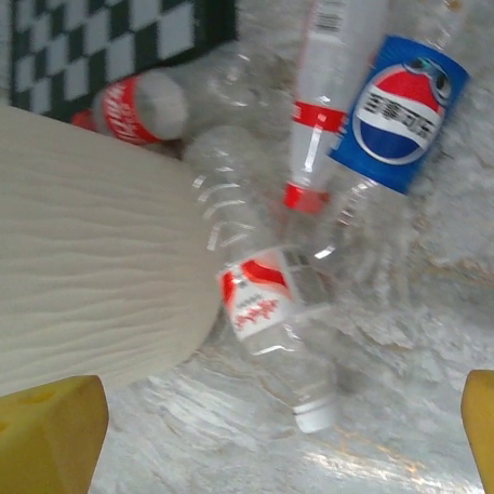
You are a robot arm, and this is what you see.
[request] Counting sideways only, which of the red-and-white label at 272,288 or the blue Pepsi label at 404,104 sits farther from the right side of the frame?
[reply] The red-and-white label
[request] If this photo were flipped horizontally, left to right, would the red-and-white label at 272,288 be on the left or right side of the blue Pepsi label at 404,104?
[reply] Right
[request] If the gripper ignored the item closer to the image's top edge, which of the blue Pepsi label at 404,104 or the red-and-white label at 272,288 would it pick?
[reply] The red-and-white label
